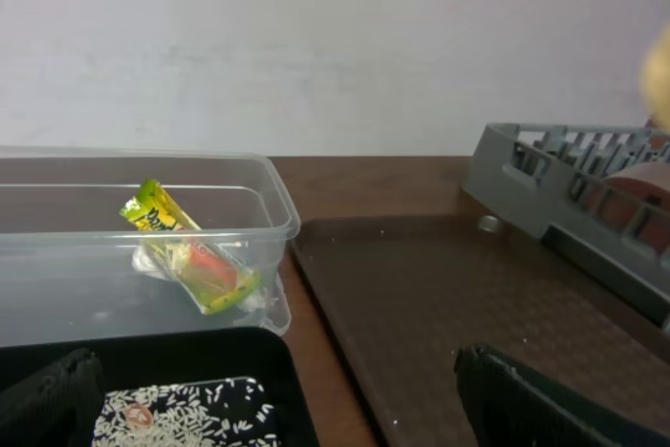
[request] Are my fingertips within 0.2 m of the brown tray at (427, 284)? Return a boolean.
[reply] False
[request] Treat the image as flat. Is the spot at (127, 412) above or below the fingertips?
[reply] Below
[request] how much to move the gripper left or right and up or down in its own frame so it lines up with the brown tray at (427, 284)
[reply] Right by 0.148 m / down by 0.156 m
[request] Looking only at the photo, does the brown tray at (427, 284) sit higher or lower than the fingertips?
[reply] Higher
